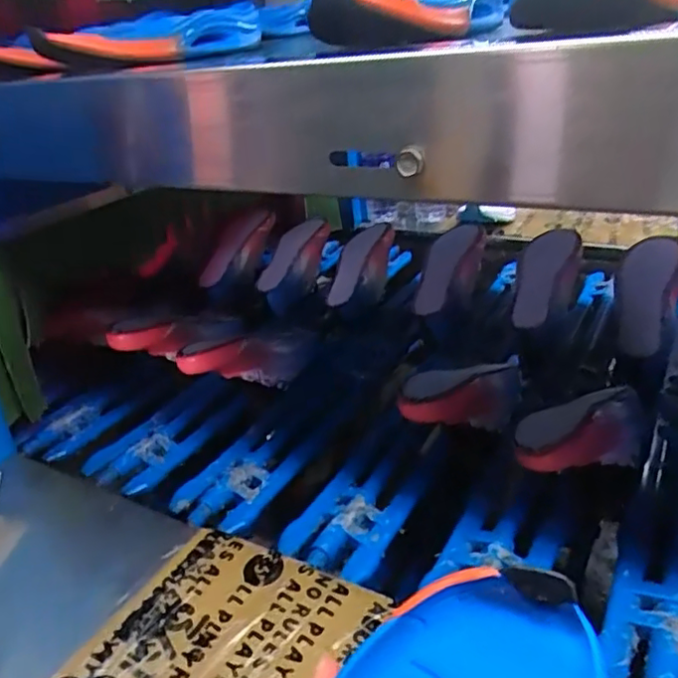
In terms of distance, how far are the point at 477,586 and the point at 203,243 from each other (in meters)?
0.851

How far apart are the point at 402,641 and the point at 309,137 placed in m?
0.278

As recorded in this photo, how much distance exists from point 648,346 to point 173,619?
0.596 m

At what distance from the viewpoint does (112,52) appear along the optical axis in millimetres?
527

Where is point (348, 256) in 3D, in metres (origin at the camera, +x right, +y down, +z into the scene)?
(0.016, -0.137, 1.027)

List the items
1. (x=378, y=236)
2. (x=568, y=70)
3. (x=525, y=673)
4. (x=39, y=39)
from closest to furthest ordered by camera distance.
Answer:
(x=525, y=673), (x=39, y=39), (x=568, y=70), (x=378, y=236)

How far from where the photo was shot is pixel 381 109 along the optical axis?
0.349 metres

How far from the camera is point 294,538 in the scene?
583 millimetres

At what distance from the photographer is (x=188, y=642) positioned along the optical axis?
18.14 inches

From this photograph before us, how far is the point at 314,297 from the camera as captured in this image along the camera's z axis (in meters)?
1.064

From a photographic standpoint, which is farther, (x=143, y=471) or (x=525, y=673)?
(x=143, y=471)

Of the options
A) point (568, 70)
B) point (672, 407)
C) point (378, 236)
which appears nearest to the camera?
point (568, 70)

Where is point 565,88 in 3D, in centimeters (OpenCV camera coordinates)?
(22.6, -25.0, 61.5)

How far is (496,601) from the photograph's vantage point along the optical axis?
0.749 ft

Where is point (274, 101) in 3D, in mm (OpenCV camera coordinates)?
(-38, -142, 368)

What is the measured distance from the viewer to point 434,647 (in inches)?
9.16

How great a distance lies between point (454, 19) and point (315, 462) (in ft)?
1.581

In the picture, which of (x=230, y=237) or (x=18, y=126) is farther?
(x=230, y=237)

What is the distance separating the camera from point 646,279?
2.599 feet

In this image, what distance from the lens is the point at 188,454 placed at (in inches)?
28.68

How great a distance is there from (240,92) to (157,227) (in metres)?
0.543

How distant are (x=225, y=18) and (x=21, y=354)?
1.508 ft

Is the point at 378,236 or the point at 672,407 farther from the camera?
the point at 378,236
